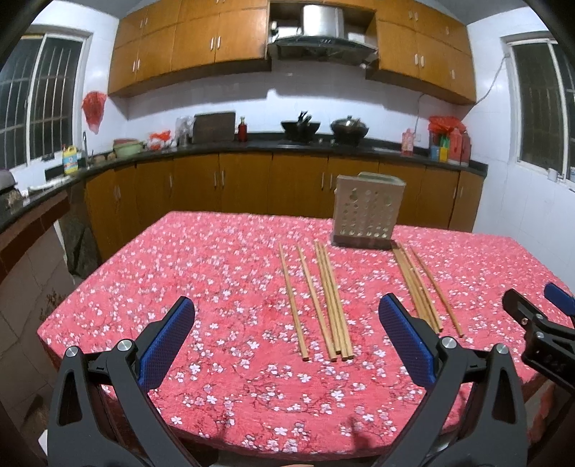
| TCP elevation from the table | 12.7 centimetres. |
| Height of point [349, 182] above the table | 13.3 centimetres. |
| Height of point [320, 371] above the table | 0.0 centimetres. |
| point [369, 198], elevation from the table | 10.6 centimetres. |
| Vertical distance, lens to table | 21.4 centimetres. |
